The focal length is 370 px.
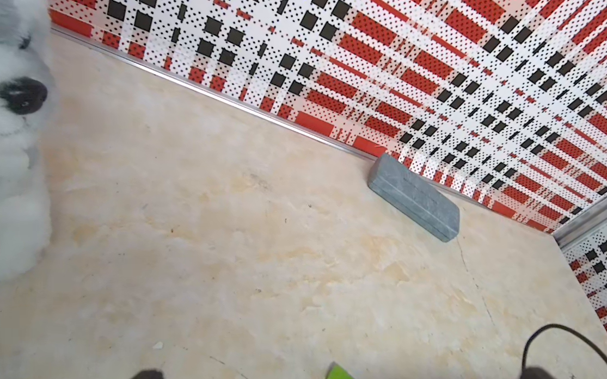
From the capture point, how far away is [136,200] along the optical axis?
375 millimetres

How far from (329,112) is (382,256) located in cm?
25.0

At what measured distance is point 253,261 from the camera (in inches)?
15.50

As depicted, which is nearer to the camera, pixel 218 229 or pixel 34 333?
pixel 34 333

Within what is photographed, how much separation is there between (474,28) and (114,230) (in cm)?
51.2

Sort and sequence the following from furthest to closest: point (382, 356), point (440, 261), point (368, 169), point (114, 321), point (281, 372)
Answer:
point (368, 169)
point (440, 261)
point (382, 356)
point (281, 372)
point (114, 321)

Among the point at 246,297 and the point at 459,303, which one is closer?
the point at 246,297

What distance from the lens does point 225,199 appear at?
0.425 meters

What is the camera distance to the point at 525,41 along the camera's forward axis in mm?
519

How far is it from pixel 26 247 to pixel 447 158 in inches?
25.23

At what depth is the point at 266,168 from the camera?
1.595 feet

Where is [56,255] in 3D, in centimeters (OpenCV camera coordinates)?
(-19.3, 4.9, 31.3)

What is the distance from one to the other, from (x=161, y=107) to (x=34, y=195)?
214mm

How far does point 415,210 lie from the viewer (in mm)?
553

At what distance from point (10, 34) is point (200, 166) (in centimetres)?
25.2

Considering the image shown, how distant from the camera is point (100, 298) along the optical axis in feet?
1.016

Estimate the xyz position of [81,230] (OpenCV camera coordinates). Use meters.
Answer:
(-0.186, 0.033, 0.333)

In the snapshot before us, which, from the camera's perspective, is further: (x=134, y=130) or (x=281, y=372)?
(x=134, y=130)

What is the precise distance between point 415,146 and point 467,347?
1.122ft

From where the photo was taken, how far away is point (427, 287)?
494 mm

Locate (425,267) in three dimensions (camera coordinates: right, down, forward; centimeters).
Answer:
(17.9, 10.5, 51.9)

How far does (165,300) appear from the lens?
1.085ft

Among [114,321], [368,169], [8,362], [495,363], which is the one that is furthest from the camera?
[368,169]
